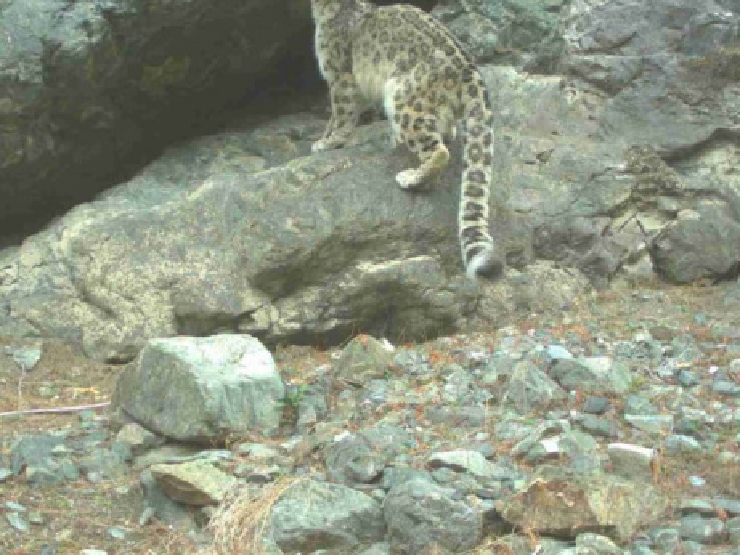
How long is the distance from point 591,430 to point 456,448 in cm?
72

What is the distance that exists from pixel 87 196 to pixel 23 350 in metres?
2.28

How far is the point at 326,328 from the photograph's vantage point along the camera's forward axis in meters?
8.48

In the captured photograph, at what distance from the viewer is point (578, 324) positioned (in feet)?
26.9

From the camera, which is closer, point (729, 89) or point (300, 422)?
point (300, 422)

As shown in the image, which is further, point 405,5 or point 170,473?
point 405,5

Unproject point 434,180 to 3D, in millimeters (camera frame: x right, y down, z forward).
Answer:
(453, -685, 8743)

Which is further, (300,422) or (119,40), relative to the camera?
(119,40)

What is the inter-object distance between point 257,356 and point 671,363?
2.46 meters

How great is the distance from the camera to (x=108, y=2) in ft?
29.7

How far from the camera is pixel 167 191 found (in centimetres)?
972

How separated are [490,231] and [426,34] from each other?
152 cm

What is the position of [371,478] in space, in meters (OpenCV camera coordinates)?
(0.01, 0.94, 5.85)

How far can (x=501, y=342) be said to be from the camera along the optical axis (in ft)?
26.0

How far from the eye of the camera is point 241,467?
20.2 ft

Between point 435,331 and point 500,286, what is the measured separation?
0.68 m

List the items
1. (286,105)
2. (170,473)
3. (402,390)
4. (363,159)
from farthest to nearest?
(286,105), (363,159), (402,390), (170,473)

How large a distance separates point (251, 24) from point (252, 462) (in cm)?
493

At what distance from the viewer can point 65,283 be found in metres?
8.79

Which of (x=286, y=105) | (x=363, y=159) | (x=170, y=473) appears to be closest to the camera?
(x=170, y=473)

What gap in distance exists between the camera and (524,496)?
17.5ft

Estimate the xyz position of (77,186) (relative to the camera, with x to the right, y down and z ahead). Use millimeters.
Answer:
(-2395, -744, 10194)

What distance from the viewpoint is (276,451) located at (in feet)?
21.1
